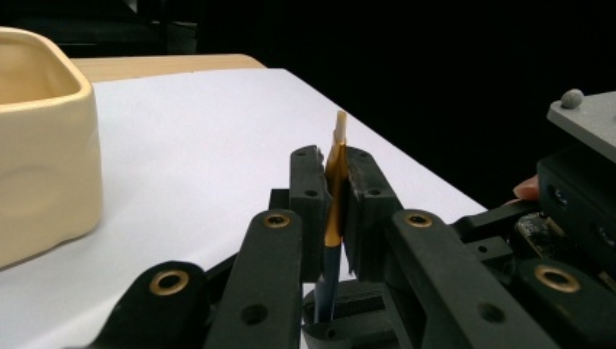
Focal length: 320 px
- the slim pencil at 334,191 observed depth: 9.7 cm
- excess range of the surface at 146,95 relative to the surface at 34,278: 17.9 cm
- true distance the surface at 115,263 to the slim pencil at 334,191: 18.8 cm
